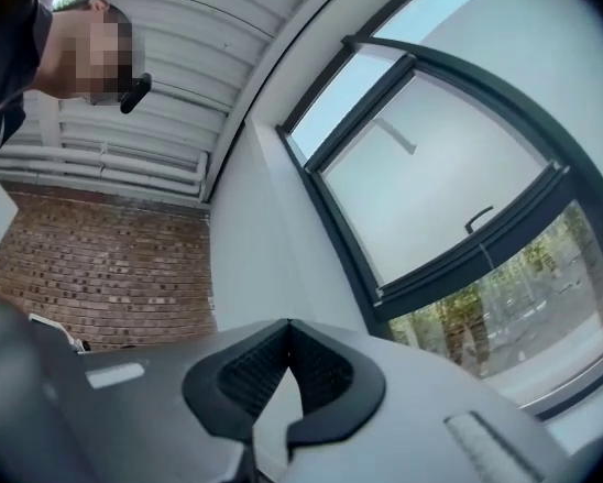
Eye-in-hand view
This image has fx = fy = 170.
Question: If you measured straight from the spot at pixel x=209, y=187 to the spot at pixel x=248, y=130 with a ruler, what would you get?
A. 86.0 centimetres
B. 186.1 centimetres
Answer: A

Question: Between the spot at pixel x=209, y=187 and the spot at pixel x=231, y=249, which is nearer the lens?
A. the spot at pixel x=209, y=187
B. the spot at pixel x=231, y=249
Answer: B

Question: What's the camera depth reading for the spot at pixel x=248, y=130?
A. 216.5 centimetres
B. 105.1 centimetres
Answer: B

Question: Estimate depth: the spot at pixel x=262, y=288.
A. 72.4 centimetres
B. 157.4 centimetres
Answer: A

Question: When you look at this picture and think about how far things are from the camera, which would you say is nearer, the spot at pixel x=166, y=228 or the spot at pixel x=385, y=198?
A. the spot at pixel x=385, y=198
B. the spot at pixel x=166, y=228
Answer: A

